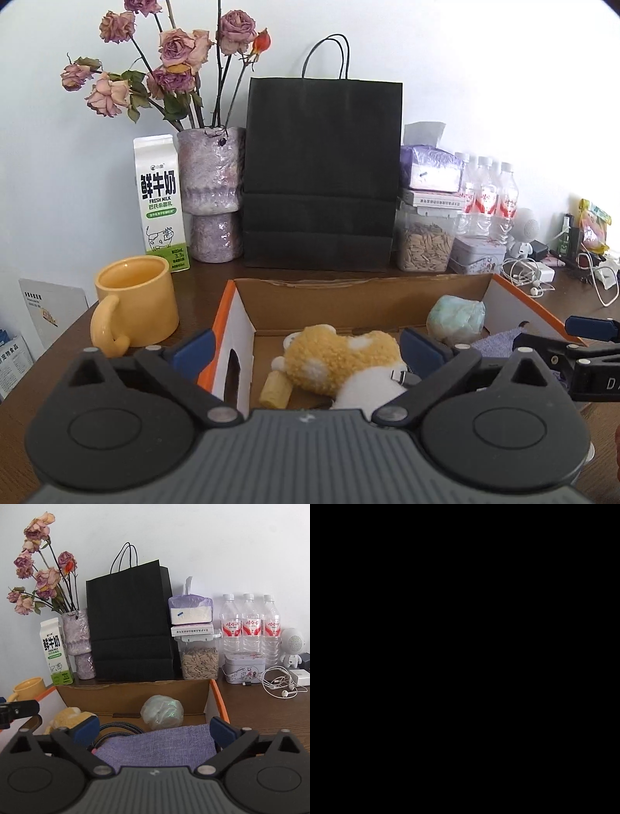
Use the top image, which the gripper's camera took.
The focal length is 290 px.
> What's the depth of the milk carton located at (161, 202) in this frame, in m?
About 0.413 m.
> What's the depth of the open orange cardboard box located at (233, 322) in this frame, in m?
About 0.247 m.
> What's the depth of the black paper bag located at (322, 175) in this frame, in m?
About 0.450 m.
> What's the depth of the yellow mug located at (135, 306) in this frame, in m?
About 0.259 m.
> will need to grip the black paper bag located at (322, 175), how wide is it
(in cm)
About 25.5 cm.
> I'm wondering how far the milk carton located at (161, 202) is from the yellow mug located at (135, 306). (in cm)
About 21.5 cm.
